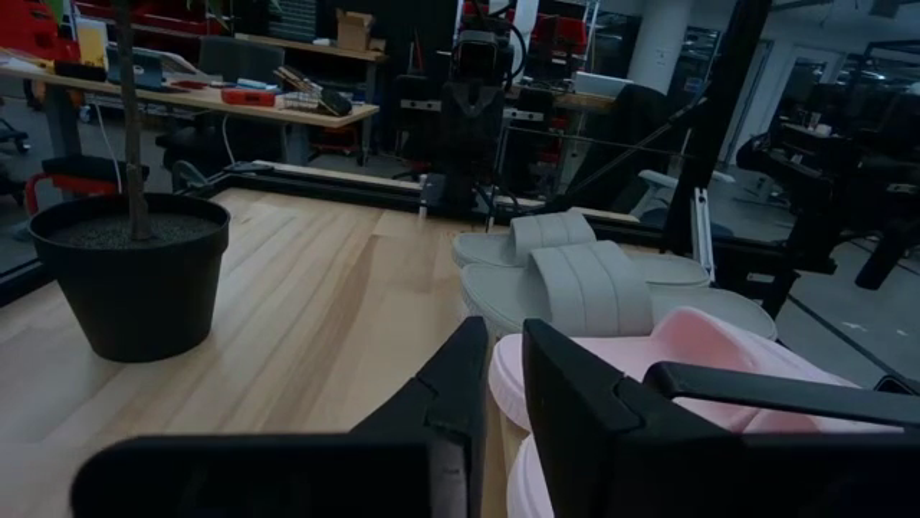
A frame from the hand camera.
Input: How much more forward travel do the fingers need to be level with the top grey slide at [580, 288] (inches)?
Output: 8.8 inches.
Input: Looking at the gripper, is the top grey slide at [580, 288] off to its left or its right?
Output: Right.
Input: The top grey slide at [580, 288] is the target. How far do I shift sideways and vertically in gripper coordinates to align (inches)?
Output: Right 3.0 inches / down 3.1 inches.
